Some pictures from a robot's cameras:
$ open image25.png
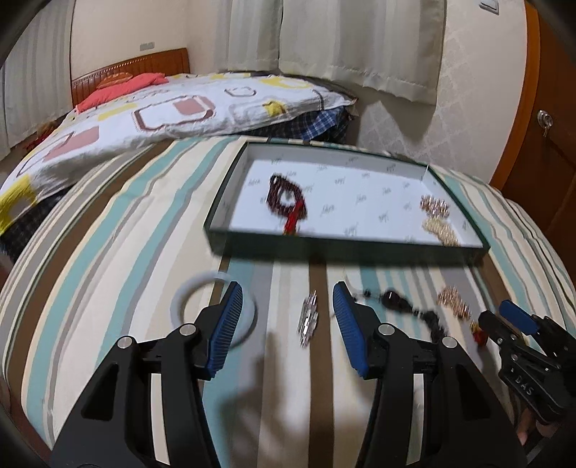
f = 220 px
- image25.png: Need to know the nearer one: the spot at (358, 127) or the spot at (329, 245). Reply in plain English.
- It looks like the spot at (329, 245) is nearer.
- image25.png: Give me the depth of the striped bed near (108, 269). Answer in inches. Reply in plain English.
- About 6.9 in.
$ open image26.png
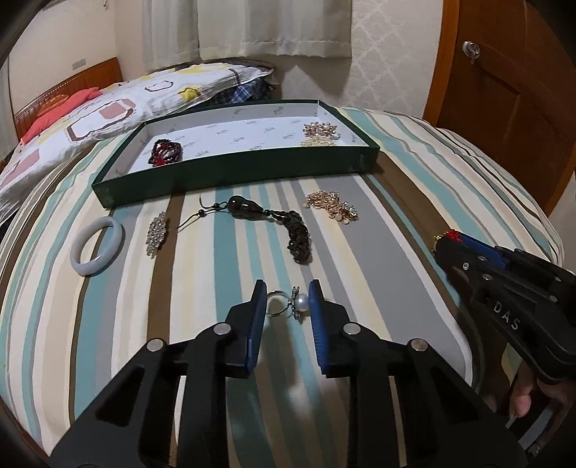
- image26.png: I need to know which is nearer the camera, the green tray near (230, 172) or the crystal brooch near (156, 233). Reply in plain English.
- Closer: the crystal brooch
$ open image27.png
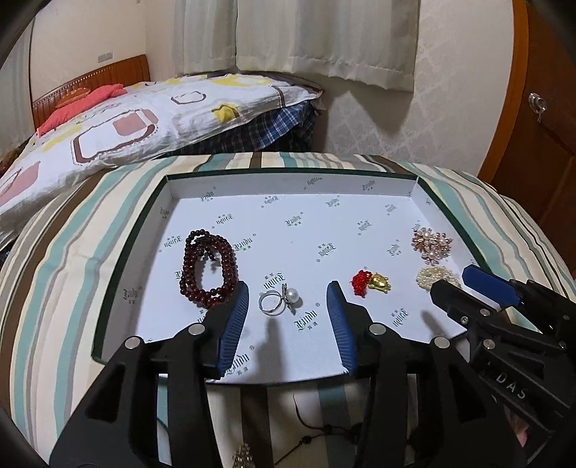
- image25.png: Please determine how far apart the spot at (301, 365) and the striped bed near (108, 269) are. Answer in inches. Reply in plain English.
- Around 8.3 in, point to point.
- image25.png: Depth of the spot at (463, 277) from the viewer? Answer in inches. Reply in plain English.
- 7.9 in from the camera.
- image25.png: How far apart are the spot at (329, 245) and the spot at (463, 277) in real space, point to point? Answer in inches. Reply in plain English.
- 7.1 in or so.
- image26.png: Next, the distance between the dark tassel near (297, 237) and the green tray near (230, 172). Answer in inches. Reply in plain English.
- ~4.0 in
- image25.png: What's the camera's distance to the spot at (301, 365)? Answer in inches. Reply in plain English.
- Maybe 5.4 in.
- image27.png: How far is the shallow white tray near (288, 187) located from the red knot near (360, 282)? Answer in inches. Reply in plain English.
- Straight line: 5.5 in.
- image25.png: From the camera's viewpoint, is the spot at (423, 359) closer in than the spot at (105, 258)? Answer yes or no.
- yes
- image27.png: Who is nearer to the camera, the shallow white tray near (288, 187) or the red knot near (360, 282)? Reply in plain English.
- The red knot, I think.
